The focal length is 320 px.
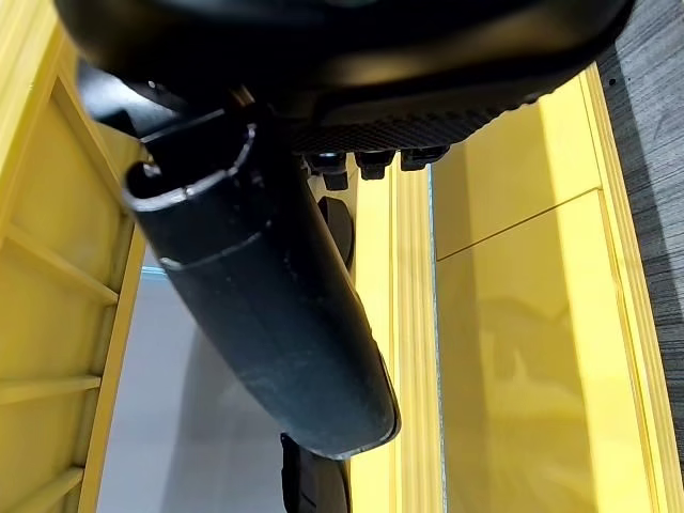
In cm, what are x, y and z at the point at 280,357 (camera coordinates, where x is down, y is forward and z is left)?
(2.3, 8.0, 1.5)

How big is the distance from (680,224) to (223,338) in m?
0.831

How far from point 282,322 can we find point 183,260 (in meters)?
0.025

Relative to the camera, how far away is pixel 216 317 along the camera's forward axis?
0.231 ft

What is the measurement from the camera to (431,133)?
0.063 meters

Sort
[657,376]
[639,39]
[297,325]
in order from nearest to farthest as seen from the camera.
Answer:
[297,325] < [657,376] < [639,39]

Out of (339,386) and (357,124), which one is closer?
(357,124)

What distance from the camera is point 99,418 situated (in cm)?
54.9

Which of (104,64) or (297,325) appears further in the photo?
(297,325)

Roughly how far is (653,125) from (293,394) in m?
0.918

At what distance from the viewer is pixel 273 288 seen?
6.8 cm

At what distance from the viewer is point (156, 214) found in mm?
56

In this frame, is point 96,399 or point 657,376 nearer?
point 657,376

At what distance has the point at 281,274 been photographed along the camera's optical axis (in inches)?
2.63

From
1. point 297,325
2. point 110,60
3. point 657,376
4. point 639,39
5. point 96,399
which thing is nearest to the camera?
point 110,60

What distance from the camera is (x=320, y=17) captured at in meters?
0.041

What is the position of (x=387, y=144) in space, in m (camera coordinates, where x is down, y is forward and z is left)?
(-0.025, 0.067, -0.010)

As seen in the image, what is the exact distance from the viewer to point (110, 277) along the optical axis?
0.561 metres

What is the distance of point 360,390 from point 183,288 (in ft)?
0.187

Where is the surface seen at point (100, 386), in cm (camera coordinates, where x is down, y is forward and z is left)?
(20.7, 55.0, 41.0)

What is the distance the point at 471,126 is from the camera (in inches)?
2.47
